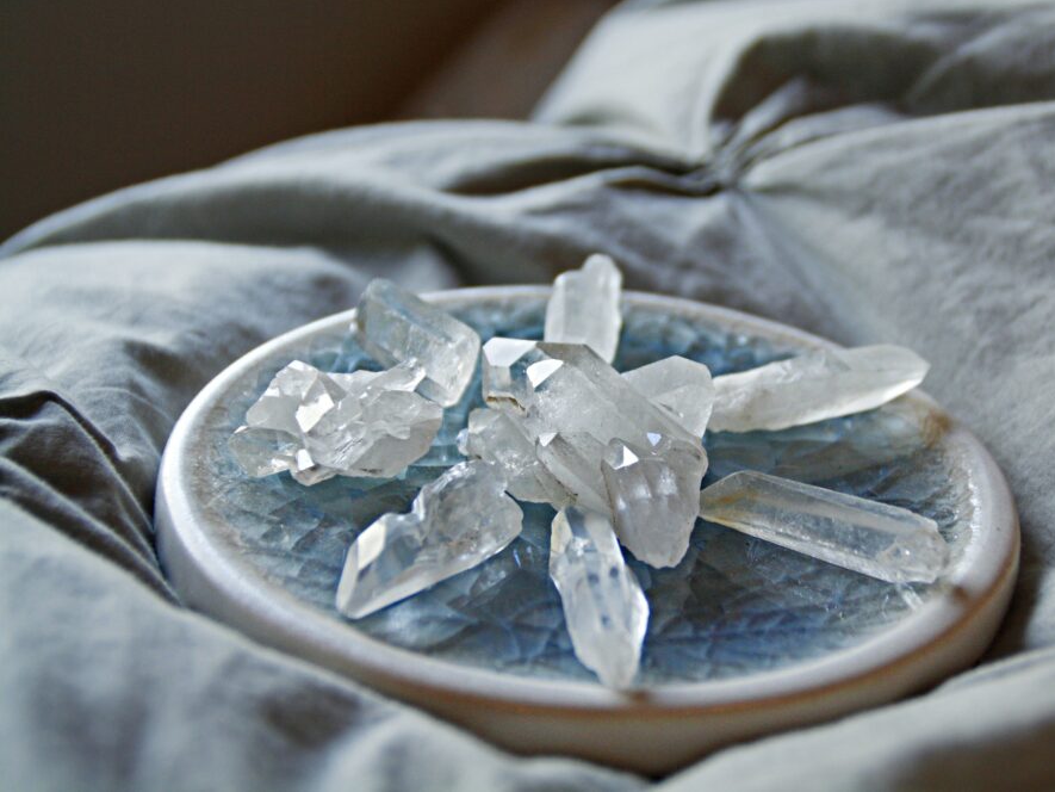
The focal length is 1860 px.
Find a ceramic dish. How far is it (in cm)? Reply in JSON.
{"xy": [510, 611], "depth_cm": 30.9}
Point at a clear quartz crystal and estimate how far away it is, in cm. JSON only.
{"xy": [829, 525], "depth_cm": 32.8}
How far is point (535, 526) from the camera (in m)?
0.334
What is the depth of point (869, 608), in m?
0.316
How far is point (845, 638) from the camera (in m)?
0.307
